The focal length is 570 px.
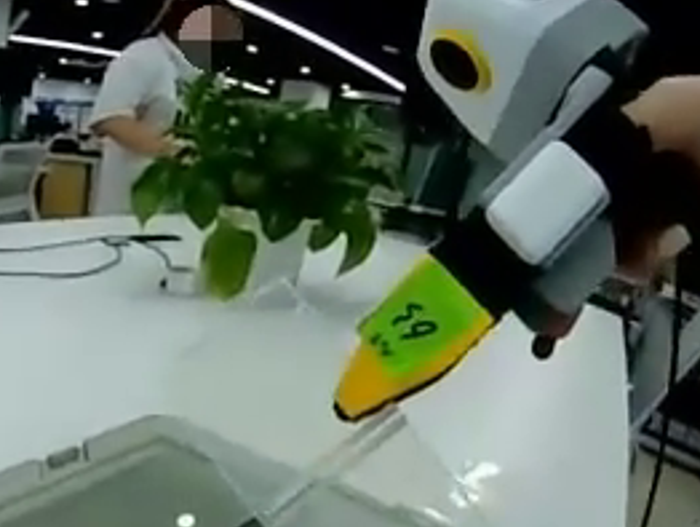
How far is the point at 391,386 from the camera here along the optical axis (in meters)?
0.150

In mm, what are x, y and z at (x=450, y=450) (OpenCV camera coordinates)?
(89, 152, 454)

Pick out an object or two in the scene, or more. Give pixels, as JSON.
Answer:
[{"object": "held divider", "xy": [394, 490]}]

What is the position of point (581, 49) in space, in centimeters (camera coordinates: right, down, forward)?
(7.9, -7.4, 16.8)

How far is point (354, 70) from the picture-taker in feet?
19.580

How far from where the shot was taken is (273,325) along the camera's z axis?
0.689 m

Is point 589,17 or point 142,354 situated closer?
point 589,17

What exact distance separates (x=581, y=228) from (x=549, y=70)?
0.063 metres

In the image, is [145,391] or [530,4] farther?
[145,391]

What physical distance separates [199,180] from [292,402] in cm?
33.1

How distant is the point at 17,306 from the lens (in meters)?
0.566

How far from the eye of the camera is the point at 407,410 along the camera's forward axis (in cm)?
51.8

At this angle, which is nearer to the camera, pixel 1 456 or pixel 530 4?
pixel 530 4

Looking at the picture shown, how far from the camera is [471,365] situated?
0.717 metres

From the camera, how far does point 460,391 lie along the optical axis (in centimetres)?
60.6

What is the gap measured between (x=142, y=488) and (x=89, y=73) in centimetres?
608.5

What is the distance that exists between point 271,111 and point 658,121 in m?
0.606

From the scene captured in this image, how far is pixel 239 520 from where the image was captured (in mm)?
252
